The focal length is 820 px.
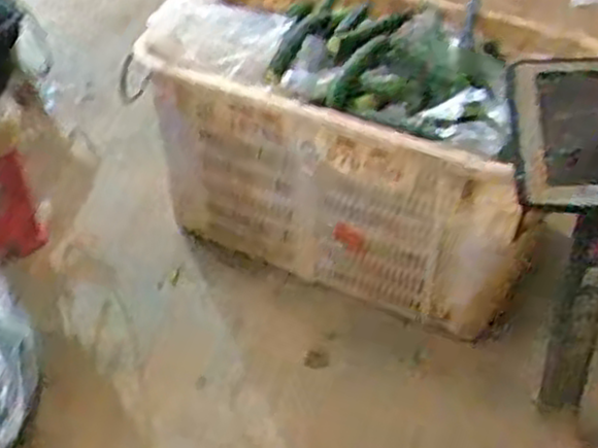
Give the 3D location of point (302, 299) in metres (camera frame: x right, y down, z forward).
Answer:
(0.006, 0.119, 1.291)

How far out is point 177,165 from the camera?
4.234ft

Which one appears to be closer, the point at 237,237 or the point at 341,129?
the point at 341,129

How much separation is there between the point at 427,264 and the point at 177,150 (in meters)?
0.42

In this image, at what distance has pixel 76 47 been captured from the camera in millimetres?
1862

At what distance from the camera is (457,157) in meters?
1.02

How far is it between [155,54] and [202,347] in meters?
0.44

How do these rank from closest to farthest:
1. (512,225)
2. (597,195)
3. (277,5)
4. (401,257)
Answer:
(597,195) < (512,225) < (401,257) < (277,5)

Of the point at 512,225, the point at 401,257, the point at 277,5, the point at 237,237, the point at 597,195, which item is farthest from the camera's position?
the point at 277,5

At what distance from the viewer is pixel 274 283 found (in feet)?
4.26

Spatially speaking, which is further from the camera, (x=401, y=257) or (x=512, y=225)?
(x=401, y=257)

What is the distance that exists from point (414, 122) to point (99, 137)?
725 millimetres

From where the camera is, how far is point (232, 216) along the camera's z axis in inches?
51.57

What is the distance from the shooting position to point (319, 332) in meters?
1.28

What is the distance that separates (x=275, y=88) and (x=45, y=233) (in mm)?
469

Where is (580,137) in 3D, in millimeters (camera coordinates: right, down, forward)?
(279, -86, 800)

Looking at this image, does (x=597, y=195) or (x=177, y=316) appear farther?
(x=177, y=316)

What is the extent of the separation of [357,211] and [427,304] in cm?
18.0

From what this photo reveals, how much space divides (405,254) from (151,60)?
1.511 ft

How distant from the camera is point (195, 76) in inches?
44.92

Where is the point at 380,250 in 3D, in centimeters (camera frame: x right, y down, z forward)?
(12.0, 3.9, 118.9)

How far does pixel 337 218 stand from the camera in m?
1.19

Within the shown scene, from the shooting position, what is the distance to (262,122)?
3.754 feet
